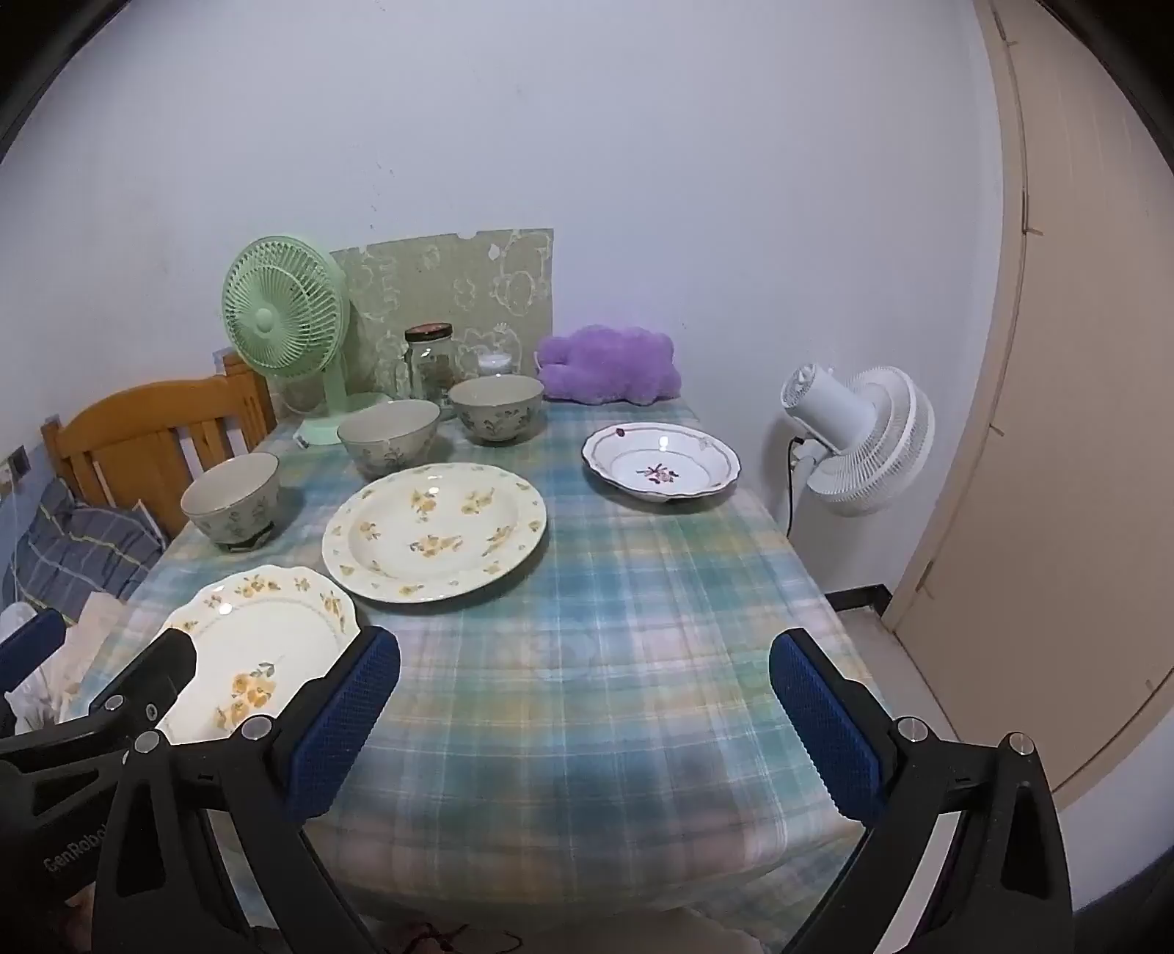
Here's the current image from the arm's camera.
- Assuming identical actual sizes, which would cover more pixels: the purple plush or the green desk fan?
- The green desk fan
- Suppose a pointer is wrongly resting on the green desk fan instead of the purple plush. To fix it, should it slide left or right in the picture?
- Right
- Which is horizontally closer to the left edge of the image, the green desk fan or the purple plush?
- The green desk fan
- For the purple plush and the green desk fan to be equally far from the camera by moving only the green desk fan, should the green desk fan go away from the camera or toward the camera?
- Away from the camera
